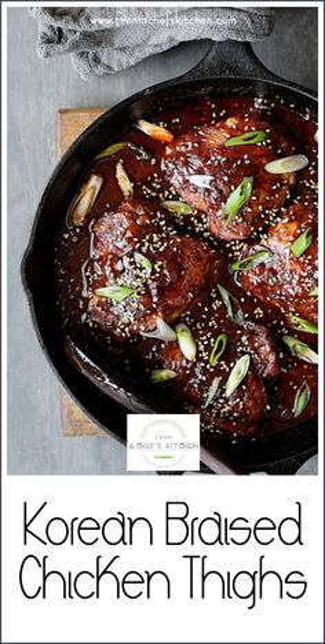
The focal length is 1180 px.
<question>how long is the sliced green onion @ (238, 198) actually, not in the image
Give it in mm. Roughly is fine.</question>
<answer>41mm</answer>
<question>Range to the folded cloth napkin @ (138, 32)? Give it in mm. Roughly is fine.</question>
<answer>929mm</answer>
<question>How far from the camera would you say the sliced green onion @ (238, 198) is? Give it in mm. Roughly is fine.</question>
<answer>918mm</answer>
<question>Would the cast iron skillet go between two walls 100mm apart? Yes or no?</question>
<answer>No</answer>
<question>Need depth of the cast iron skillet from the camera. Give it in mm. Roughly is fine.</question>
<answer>936mm</answer>
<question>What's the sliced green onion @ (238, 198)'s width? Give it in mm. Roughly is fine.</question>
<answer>13mm</answer>
